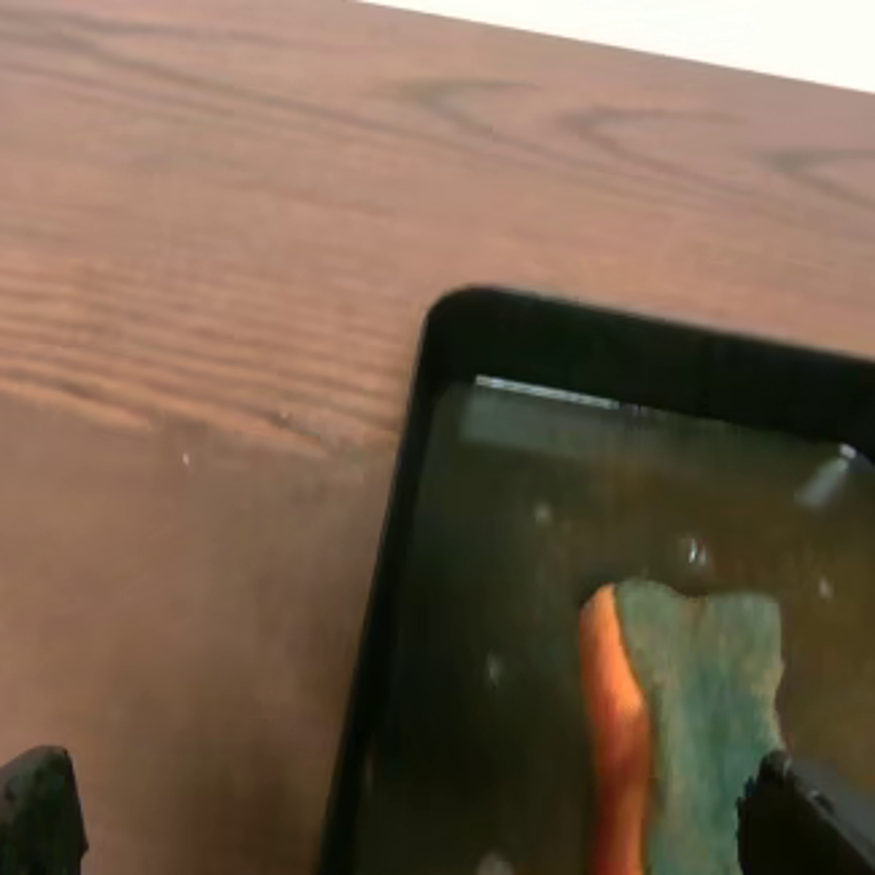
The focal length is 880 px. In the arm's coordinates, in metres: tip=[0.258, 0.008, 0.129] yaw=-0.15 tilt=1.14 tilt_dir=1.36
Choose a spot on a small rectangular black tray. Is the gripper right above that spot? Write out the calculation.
Small rectangular black tray: pixel (518, 337)
Going straight down, the gripper lands: below the image
Error right in the image: about 0.051 m
Error up in the image: about 0.204 m
Image right, in the arm's axes = (cos(yaw), sin(yaw)) = (cos(-0.15), sin(-0.15)) = (0.989, -0.149)
Image up, in the arm's axes = (-sin(yaw), cos(yaw)) = (0.149, 0.989)
Move = error right * image right + error up * image up = 0.051 * (0.989, -0.149) + 0.204 * (0.149, 0.989) = (0.081, 0.194) m
New position = tip + move = (0.258, 0.008) + (0.081, 0.194) = (0.339, 0.202) m
Distance to move = sqrt(0.081^2 + 0.194^2) = 0.210 m
Lined up (within 0.02 m)? 0.210 >= 0.02, so no
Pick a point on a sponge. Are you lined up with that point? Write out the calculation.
Sponge: pixel (679, 655)
Going straight down, the gripper lands: below the image
Error right in the image: about 0.087 m
Error up in the image: about 0.080 m
Image right, in the arm's axes = (cos(yaw), sin(yaw)) = (cos(-0.15), sin(-0.15)) = (0.989, -0.149)
Image up, in the arm's axes = (-sin(yaw), cos(yaw)) = (0.149, 0.989)
Move = error right * image right + error up * image up = 0.087 * (0.989, -0.149) + 0.080 * (0.149, 0.989) = (0.098, 0.066) m
New position = tip + move = (0.258, 0.008) + (0.098, 0.066) = (0.356, 0.074) m
Distance to move = sqrt(0.098^2 + 0.066^2) = 0.118 m
Lined up (within 0.02 m)? 0.118 >= 0.02, so no
